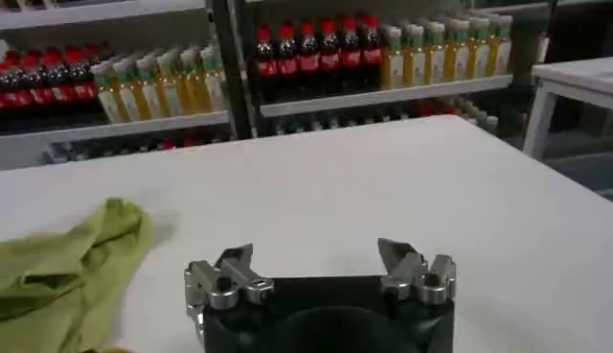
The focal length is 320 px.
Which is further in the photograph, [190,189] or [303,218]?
[190,189]

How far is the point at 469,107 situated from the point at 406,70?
0.38m

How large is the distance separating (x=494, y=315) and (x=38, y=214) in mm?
581

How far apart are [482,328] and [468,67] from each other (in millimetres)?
1092

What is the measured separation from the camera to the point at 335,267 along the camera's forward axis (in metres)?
0.31

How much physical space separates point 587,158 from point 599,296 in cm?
218.4

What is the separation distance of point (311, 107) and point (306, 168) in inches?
25.79

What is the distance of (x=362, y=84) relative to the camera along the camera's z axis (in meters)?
1.12

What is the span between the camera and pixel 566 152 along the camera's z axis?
1958 millimetres

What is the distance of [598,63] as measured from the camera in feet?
3.03

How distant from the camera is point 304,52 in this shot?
1060 mm

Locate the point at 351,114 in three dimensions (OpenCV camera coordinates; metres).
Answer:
(0.171, -0.284, 1.329)

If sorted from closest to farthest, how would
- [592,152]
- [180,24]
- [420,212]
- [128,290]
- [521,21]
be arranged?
[128,290] → [420,212] → [521,21] → [180,24] → [592,152]

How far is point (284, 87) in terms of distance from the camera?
1111mm

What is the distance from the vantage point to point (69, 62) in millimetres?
1030

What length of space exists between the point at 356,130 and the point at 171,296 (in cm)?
45.0

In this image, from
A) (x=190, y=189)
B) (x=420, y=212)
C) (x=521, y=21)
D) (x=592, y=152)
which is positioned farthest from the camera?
(x=592, y=152)

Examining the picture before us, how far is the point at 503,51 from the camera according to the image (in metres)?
1.08

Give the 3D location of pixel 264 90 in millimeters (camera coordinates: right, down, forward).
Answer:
(-157, -318, 1099)

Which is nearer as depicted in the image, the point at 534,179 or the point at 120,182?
the point at 534,179

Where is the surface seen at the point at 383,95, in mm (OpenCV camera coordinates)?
(256, -303, 1104)

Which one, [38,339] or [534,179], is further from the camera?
[534,179]

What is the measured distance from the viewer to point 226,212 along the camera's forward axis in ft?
1.36
